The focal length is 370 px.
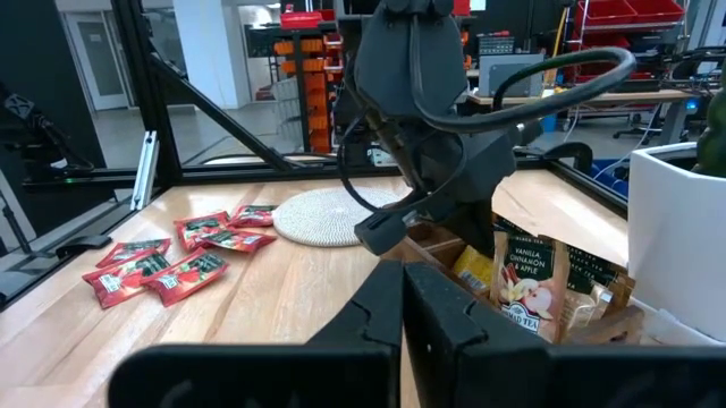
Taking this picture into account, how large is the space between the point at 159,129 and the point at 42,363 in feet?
1.493

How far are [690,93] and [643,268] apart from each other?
2.789 metres

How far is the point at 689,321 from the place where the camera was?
0.275 meters

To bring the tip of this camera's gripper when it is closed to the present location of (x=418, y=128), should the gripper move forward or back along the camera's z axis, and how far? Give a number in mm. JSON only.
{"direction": "forward", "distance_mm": 168}

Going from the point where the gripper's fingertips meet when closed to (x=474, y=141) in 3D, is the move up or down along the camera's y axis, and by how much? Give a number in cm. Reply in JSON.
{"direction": "up", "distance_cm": 6.3}

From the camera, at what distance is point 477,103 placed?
220.9 cm

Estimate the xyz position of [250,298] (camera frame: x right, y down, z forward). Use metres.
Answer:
(-0.117, 0.094, 0.373)

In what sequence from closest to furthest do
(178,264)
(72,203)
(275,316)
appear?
(275,316) → (178,264) → (72,203)

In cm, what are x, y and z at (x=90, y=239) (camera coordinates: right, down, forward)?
(-36.5, 4.5, 48.4)

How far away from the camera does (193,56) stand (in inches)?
175.75

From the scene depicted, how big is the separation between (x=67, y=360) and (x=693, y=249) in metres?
0.485

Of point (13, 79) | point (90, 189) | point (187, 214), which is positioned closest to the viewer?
point (187, 214)

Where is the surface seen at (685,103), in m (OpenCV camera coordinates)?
(2.343, -0.750, 2.675)

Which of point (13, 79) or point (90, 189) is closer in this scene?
point (90, 189)

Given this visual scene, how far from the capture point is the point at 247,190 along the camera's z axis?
67.0cm

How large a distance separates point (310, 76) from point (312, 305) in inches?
100.14

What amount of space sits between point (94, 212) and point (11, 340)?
2.748 meters

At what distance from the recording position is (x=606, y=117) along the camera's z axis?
4327 millimetres

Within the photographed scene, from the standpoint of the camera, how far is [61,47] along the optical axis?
2.421 meters

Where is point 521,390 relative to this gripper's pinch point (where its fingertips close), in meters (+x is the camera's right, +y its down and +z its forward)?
(0.007, 0.002, -0.068)

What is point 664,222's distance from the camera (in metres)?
0.270

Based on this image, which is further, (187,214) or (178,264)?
(187,214)

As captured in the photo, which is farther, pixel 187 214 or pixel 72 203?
pixel 72 203

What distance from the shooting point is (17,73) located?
211.8 cm

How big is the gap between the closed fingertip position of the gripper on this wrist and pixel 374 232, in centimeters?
17.8

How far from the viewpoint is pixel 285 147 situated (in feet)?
9.874

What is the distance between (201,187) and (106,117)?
4672 millimetres
